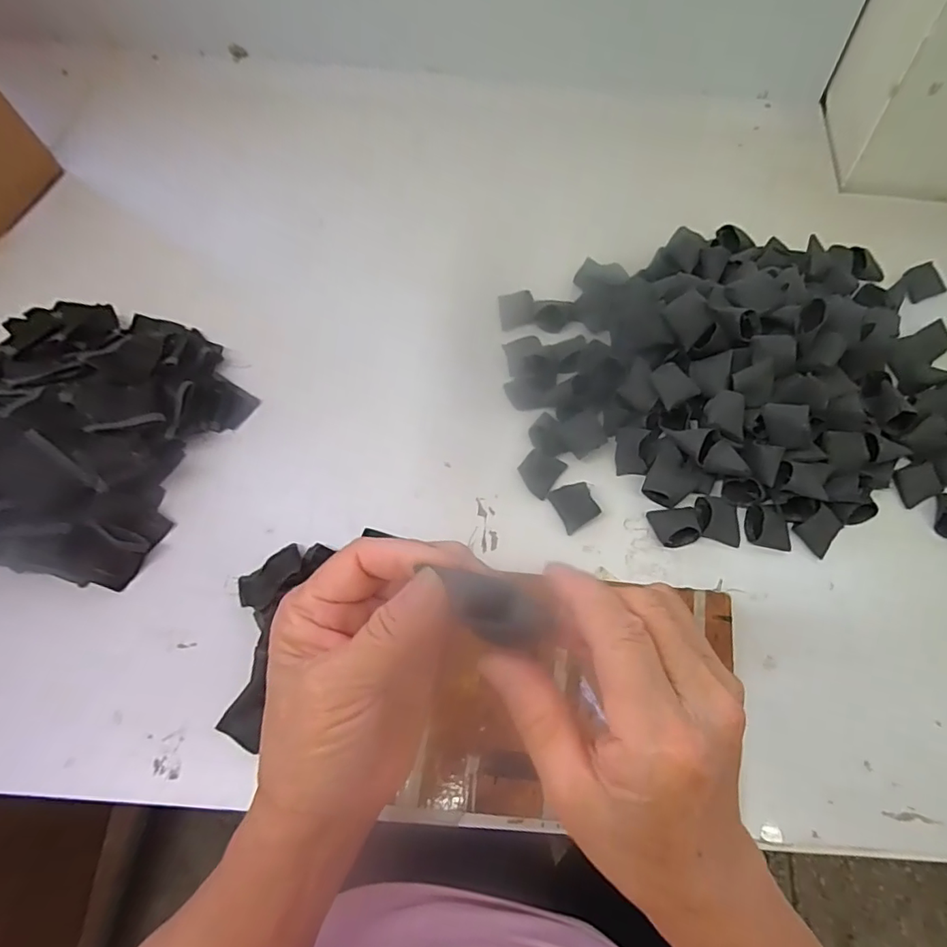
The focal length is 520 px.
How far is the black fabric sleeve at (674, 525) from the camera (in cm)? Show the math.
Endpoints: (648, 523), (700, 524)
Real size ≈ 4.4 cm
Size in pixels = √((700 − 648)² + (524 − 523)²) = 52 px
Distance = focal length × real size ÷ size in pixels = 520 × 4.4 ÷ 52 = 44.0 cm
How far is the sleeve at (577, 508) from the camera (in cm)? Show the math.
Endpoints: (563, 485), (585, 525)
Real size ≈ 4.1 cm
Size in pixels = √((585 − 563)² + (525 − 485)²) = 46 px
Distance = focal length × real size ÷ size in pixels = 520 × 4.1 ÷ 46 = 46.3 cm
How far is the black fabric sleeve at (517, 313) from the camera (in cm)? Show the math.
Endpoints: (498, 315), (536, 306)
Real size ≈ 3.9 cm
Size in pixels = √((536 − 498)² + (315 − 306)²) = 39 px
Distance = focal length × real size ÷ size in pixels = 520 × 3.9 ÷ 39 = 52.0 cm
